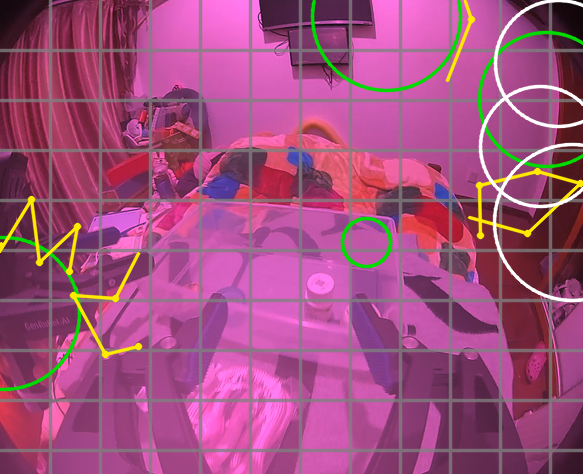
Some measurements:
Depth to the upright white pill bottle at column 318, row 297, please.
19.8 cm

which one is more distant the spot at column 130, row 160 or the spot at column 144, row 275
The spot at column 130, row 160

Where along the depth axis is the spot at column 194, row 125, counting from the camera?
148.9 cm

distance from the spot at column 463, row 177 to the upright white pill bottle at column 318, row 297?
188.6 cm

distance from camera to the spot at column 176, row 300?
18.8 cm

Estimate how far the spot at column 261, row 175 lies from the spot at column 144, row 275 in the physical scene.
59.7 cm

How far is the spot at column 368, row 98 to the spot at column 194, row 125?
130.9 cm

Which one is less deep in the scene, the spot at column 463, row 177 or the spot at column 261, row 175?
The spot at column 261, row 175

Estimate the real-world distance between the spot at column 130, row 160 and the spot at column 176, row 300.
116.0 cm

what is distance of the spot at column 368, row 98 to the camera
122.9 cm

